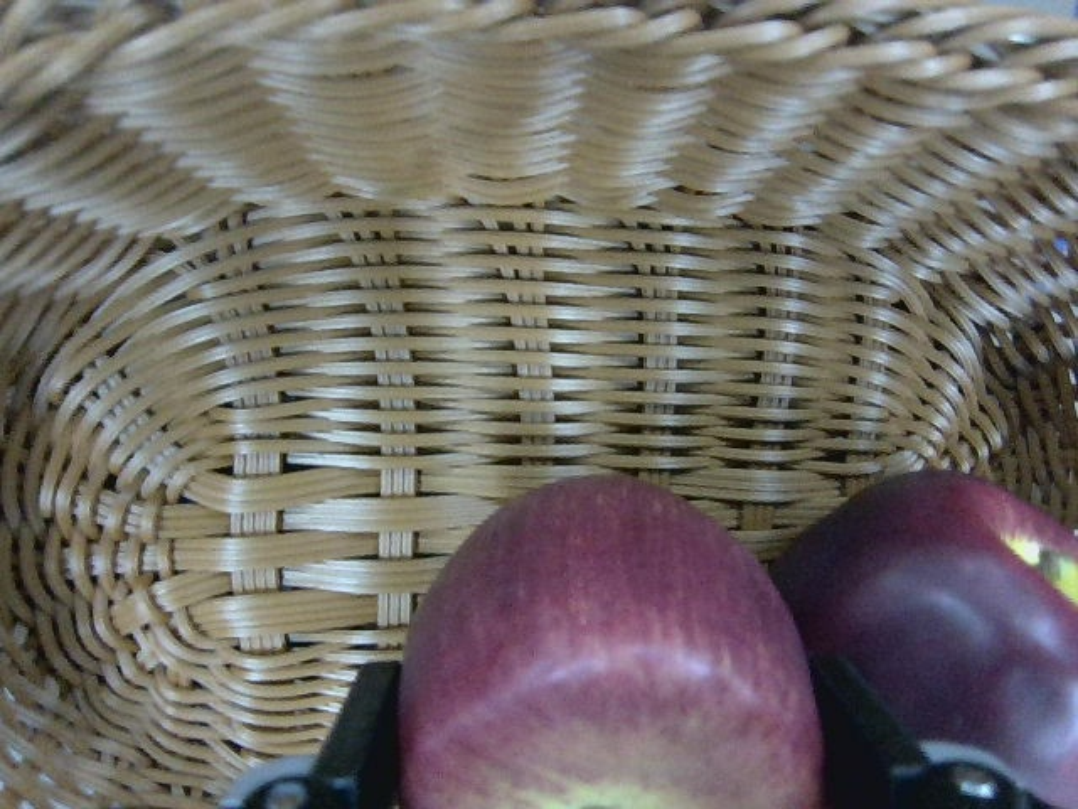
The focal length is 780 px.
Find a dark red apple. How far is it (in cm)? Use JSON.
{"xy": [603, 656], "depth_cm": 11.7}
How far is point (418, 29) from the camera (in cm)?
12.0
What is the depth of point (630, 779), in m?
0.118
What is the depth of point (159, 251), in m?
0.175
